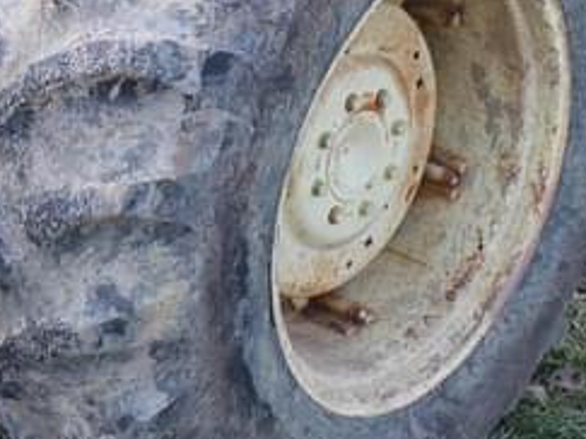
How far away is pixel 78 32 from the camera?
1.76m

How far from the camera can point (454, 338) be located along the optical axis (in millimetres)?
2503

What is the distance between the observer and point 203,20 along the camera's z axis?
5.75ft

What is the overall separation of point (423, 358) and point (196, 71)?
2.99 feet

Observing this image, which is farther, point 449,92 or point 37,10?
point 449,92

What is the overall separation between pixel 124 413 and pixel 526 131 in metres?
1.05

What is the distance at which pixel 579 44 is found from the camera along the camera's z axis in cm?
248

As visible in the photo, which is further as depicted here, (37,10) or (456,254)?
(456,254)

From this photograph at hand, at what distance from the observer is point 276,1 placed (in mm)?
1811

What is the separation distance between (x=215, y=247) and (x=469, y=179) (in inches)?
35.7

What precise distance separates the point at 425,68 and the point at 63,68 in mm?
933

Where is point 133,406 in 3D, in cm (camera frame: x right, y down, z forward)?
(-21, 24, 182)

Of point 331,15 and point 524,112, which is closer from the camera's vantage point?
point 331,15

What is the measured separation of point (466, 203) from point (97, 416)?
3.33 ft

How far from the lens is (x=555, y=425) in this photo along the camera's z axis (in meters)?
2.82

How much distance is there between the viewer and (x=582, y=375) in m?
3.01

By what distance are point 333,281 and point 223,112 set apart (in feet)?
2.41

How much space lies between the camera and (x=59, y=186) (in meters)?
1.74

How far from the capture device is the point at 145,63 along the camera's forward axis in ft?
5.60

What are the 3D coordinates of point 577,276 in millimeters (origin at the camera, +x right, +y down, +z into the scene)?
(528, 103, 2691)

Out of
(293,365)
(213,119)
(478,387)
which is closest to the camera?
(213,119)

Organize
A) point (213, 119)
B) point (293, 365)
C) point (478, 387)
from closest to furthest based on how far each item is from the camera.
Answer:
point (213, 119) → point (293, 365) → point (478, 387)

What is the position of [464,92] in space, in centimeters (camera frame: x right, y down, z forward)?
(31, -23, 256)
